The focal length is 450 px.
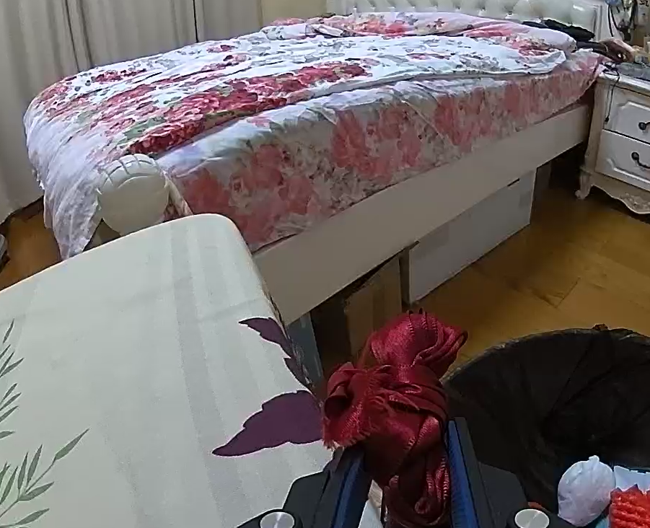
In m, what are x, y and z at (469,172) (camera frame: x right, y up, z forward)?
(0.345, 0.232, 1.035)

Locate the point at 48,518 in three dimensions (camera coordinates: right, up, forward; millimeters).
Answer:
(-126, -99, 140)

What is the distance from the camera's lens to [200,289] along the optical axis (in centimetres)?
26.0

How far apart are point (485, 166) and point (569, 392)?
0.890 metres

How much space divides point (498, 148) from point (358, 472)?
3.740ft

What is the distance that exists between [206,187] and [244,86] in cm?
22.9

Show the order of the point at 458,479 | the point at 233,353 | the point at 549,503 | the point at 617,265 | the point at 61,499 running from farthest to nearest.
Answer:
1. the point at 617,265
2. the point at 549,503
3. the point at 233,353
4. the point at 61,499
5. the point at 458,479

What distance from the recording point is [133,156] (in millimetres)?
497

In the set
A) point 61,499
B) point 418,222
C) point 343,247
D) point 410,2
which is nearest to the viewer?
point 61,499

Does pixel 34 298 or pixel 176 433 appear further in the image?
pixel 34 298

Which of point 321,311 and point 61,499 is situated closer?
point 61,499

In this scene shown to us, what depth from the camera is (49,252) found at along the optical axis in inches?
74.57

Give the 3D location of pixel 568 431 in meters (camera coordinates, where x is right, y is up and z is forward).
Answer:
(0.193, -0.132, 0.297)

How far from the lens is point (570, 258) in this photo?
128.0 cm

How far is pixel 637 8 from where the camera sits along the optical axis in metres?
1.328

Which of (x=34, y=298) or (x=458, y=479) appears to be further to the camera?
(x=34, y=298)

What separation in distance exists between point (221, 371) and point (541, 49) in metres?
1.467

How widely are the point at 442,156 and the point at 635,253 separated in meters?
0.895

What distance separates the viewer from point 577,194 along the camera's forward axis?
1597 mm

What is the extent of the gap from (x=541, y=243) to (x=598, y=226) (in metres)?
0.303

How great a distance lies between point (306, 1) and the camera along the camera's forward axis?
110.88 inches

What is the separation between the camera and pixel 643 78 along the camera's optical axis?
1262mm

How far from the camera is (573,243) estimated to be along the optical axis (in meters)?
1.350
